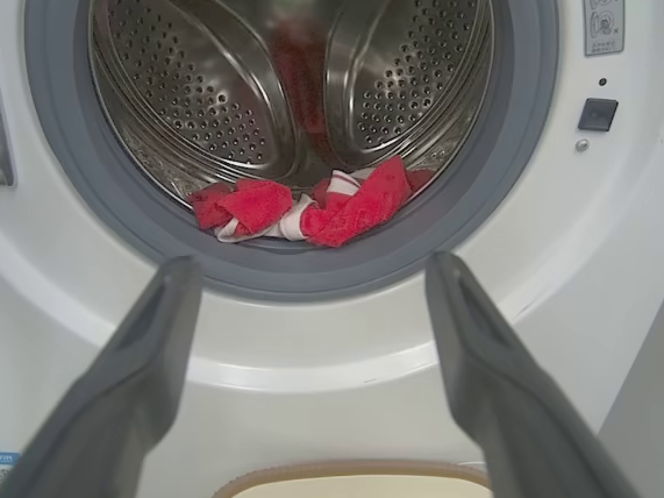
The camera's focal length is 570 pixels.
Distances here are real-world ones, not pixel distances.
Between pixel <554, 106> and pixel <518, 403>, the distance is 35.1 cm.
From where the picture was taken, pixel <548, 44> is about 35.3 cm away.
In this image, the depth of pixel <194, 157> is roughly 76.0 cm.
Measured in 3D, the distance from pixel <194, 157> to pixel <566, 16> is 53.1 cm.
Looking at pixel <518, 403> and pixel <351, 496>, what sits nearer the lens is pixel <518, 403>.
